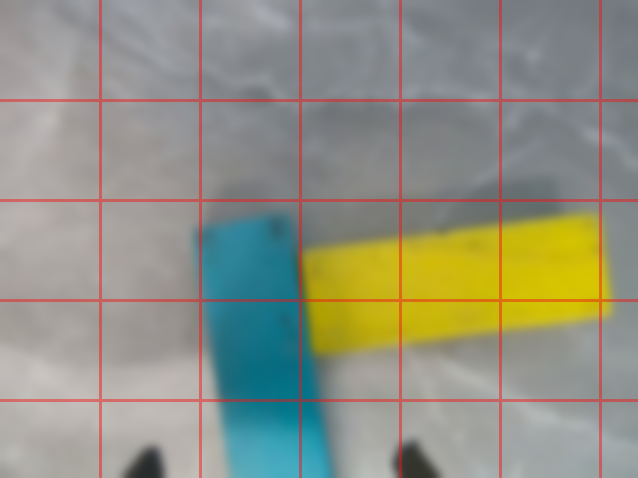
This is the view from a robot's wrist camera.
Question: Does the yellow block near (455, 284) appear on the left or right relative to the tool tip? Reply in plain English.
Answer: right

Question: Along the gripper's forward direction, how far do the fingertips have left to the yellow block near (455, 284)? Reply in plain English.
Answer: 39 mm.

